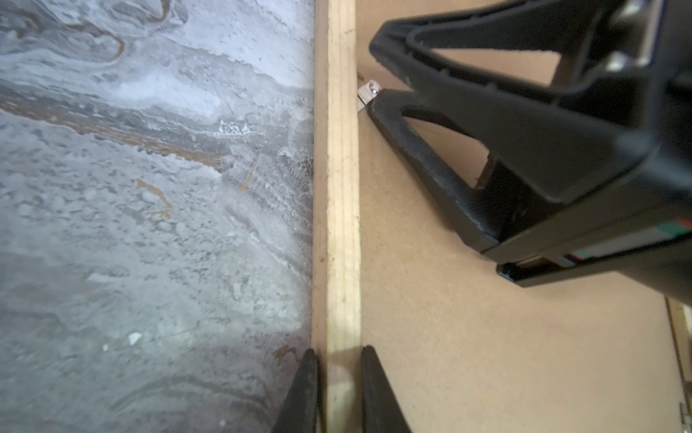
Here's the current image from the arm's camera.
between pixel (324,357) and pixel (373,235) which is further from camera Pixel (373,235) is deeper.
Which has more distance from the camera: pixel (189,310) or pixel (542,186)? Pixel (189,310).
Pixel (90,204) closer than 6 cm to the lens? no
What's the distance to pixel (207,112) from the camera position (centimetres)? Estimated at 10 cm.
I want to know how far pixel (219,365) is from the camera. (in centimetres) Estimated at 9 cm.
